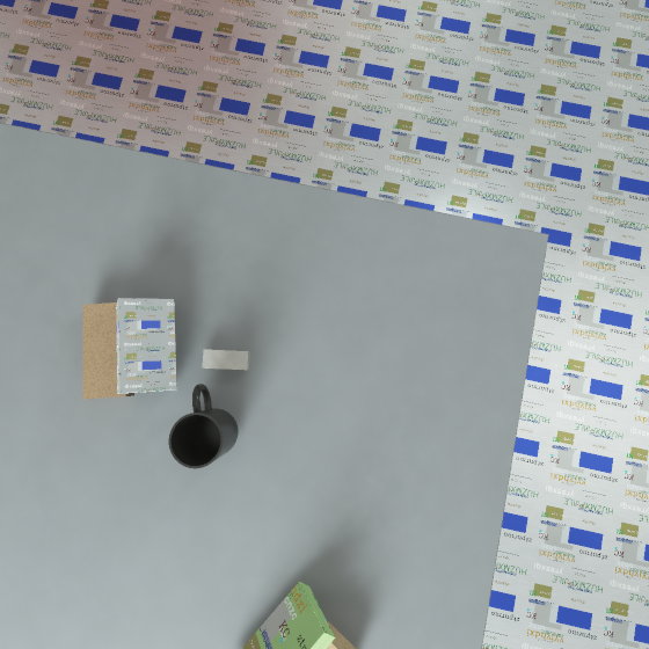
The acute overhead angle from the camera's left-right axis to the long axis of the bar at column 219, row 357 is 3 degrees.
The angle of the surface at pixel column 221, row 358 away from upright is 90 degrees.
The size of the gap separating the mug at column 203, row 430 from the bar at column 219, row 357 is 0.03 m.
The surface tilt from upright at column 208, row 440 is 90 degrees.
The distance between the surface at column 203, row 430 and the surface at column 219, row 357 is 0.11 m.
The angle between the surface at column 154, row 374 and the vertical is 62 degrees.
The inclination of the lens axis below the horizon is 83 degrees.
